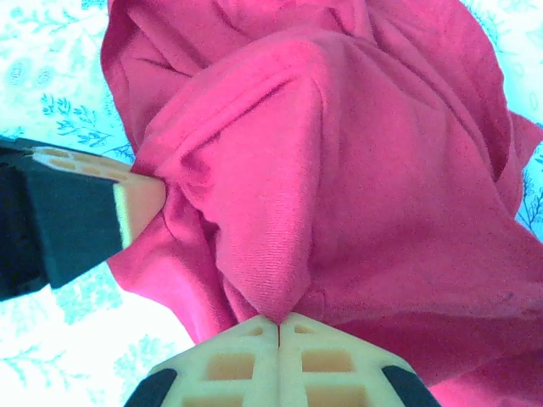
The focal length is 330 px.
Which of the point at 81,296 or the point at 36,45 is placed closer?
the point at 81,296

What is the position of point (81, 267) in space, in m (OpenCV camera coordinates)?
(-0.091, 0.031, 0.156)

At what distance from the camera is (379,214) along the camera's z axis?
0.145m

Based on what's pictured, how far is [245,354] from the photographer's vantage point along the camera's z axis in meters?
0.071

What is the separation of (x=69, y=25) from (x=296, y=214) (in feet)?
1.299

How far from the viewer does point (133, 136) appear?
0.906 ft

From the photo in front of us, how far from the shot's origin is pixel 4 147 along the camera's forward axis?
14.6cm

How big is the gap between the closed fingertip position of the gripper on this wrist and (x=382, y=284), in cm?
6.4

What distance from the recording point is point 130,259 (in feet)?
0.577

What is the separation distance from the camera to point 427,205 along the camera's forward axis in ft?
0.510

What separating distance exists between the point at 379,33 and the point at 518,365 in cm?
20.7

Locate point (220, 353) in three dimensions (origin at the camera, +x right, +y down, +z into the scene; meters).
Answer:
(-0.012, 0.032, 0.071)

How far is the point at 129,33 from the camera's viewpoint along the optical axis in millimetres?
304

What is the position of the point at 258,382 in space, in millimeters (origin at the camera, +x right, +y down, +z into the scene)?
(-3, 33, 60)

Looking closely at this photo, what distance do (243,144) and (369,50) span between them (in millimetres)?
106

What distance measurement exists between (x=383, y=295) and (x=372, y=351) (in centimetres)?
7.3

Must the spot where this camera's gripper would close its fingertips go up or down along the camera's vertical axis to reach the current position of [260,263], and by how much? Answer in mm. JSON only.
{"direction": "up", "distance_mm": 18}

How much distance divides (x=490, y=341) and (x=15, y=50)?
0.510m

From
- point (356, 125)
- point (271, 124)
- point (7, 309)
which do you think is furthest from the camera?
point (7, 309)

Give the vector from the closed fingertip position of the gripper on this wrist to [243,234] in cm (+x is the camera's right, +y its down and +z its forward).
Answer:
(-1.1, -2.5, 1.6)

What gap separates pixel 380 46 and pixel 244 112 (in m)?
0.132

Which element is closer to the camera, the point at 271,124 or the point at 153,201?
the point at 271,124

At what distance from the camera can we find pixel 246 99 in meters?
0.132

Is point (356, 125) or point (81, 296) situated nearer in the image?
point (356, 125)

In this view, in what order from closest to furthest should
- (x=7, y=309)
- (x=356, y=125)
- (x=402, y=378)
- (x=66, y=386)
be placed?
(x=402, y=378)
(x=356, y=125)
(x=66, y=386)
(x=7, y=309)

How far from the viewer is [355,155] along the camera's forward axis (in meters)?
0.143

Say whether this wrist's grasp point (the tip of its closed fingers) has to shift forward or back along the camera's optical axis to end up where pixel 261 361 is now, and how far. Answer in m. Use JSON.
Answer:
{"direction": "back", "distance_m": 0.026}
